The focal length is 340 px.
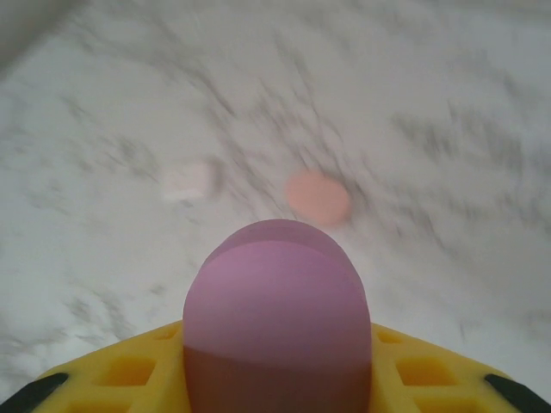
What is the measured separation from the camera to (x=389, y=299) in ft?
0.86

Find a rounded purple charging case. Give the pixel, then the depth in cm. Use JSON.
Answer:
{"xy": [275, 318], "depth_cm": 6.7}

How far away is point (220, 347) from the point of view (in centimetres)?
7.0

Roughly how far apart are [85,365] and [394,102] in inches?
13.39

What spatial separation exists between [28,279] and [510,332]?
433 millimetres

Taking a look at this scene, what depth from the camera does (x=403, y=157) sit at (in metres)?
0.31

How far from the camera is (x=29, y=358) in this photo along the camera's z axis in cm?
31.0

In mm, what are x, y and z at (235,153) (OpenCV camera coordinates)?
(-42, -58, 354)

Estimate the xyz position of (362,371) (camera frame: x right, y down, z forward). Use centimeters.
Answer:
(1.8, 3.3, 6.8)

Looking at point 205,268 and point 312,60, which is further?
point 312,60

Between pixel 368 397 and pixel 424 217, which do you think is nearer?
pixel 368 397

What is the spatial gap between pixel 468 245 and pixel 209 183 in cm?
23.1

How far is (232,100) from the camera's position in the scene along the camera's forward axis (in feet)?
1.27

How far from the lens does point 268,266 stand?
0.07 m

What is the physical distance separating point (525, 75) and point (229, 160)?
0.965 feet

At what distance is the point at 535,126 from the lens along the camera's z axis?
0.960 feet

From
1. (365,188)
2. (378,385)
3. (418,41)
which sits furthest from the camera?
(418,41)

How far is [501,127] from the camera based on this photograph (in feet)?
0.98
